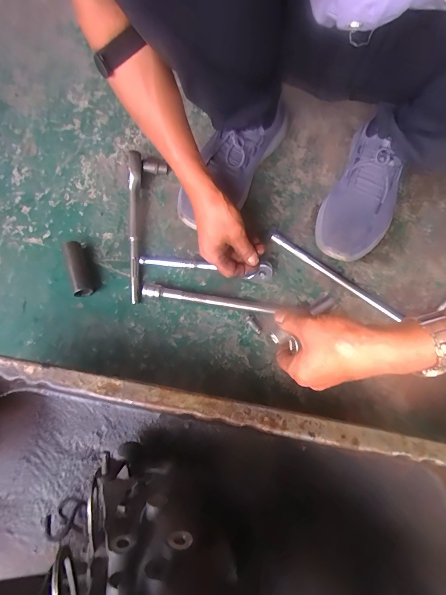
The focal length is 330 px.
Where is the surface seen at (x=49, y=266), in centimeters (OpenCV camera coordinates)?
(-26.0, -4.6, 49.8)

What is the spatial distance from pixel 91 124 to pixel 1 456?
527 millimetres

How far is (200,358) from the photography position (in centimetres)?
46.4

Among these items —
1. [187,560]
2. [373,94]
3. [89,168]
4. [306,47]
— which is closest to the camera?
[187,560]

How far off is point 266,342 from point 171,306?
14.7 cm

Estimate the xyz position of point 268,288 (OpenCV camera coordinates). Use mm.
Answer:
(68, -14, 500)

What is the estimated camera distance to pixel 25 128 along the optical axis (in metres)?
0.577

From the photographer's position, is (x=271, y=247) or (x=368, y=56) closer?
(x=368, y=56)

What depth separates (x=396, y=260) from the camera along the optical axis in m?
0.514

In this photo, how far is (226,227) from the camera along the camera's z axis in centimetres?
42.3

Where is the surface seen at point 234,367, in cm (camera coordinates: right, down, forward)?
(1.6, 9.7, 46.3)

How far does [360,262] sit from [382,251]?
4.2 cm

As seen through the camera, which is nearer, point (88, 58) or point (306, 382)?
point (306, 382)

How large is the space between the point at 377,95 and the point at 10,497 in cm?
66.0

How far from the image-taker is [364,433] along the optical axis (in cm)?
33.8

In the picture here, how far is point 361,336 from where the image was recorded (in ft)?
0.912

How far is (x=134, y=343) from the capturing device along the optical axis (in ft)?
1.538

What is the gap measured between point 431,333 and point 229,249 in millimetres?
271

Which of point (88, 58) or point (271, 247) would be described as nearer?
point (271, 247)

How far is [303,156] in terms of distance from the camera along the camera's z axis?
1.882ft

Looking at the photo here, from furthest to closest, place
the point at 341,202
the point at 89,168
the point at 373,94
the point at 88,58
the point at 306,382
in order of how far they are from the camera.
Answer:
the point at 88,58
the point at 89,168
the point at 341,202
the point at 373,94
the point at 306,382

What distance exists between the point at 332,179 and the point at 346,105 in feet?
0.468

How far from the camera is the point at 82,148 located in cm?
56.7
